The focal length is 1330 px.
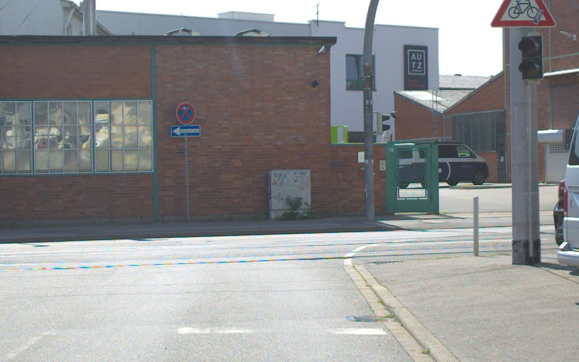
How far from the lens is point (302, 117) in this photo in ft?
123

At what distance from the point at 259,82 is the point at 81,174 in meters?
5.56

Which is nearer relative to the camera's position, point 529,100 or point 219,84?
point 219,84

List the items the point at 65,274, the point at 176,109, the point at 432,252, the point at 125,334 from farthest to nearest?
the point at 176,109 → the point at 432,252 → the point at 65,274 → the point at 125,334

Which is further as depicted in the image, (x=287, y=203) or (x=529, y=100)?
(x=529, y=100)

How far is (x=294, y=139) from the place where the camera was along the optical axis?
3738 cm

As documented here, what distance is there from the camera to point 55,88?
35890mm

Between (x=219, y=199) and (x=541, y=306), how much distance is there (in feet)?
79.6

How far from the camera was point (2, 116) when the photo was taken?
35418mm

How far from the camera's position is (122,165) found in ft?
119

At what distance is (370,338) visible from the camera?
11.8 m

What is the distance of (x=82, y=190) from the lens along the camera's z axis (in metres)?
36.1

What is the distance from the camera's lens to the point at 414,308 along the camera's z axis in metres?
13.7

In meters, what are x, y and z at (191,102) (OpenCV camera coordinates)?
(-2.64, -2.09, 35.99)

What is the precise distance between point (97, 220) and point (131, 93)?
3571 mm

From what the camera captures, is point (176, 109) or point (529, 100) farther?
point (529, 100)

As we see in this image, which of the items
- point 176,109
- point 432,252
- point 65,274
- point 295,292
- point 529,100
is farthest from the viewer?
point 529,100

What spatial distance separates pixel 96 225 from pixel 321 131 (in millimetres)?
6902

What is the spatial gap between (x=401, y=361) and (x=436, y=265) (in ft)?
28.5

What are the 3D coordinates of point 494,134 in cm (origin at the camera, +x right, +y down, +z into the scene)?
(948, -214, 6178)

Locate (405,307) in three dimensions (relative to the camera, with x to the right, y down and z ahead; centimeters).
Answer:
(121, 131, 1386)

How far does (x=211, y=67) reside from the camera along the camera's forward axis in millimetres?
36816

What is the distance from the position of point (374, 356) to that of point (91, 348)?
7.71 feet
